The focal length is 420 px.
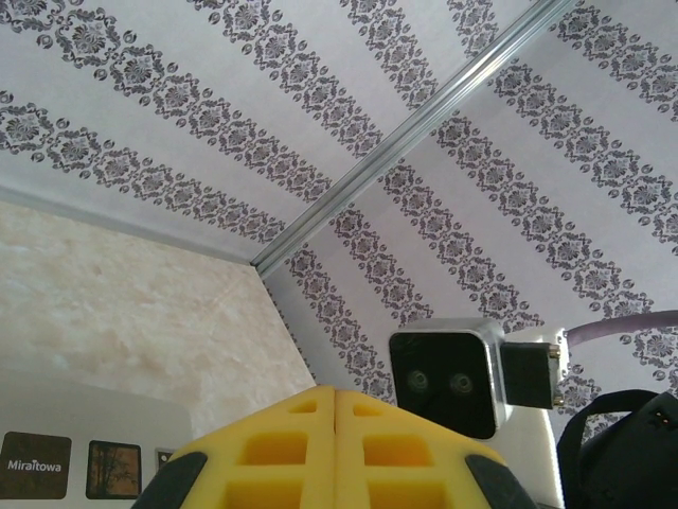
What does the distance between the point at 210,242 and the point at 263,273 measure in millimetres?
160

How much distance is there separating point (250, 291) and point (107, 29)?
475 millimetres

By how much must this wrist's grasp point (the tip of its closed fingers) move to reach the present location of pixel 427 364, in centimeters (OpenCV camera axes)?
(3.7, 0.8, 7.2)

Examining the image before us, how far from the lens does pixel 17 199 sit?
0.510 meters

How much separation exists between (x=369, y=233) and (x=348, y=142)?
0.183 m

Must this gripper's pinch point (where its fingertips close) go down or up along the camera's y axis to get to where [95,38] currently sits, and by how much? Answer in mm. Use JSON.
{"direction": "up", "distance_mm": 269}

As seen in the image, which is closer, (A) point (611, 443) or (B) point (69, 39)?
(A) point (611, 443)

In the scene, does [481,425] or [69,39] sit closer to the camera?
[481,425]

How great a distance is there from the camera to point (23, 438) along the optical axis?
256 millimetres

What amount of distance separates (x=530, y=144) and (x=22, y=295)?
0.767 m

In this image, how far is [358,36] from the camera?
613 mm

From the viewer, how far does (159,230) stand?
0.705 m

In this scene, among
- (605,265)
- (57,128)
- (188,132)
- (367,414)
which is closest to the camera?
(367,414)

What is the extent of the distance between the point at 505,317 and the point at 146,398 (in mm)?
564

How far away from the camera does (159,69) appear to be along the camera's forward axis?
0.503 metres

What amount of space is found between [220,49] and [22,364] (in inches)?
16.30

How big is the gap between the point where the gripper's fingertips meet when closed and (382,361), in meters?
0.699

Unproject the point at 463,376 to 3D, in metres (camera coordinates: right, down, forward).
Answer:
(0.050, 0.045, 0.157)

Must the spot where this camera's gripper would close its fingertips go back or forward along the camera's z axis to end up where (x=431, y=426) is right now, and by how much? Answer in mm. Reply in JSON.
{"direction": "back", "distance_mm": 21}

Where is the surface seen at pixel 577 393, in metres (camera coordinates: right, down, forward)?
(0.371, 0.205, 0.622)

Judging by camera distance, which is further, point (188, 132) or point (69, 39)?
point (188, 132)

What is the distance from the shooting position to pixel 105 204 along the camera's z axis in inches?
23.99

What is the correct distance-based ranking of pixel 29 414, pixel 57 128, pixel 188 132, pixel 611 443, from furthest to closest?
pixel 188 132 > pixel 57 128 > pixel 29 414 > pixel 611 443

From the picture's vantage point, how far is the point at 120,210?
632 millimetres

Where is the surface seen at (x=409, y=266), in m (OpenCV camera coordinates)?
(0.146, 0.016, 0.788)

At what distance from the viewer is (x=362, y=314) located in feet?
2.669

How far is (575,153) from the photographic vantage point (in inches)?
27.13
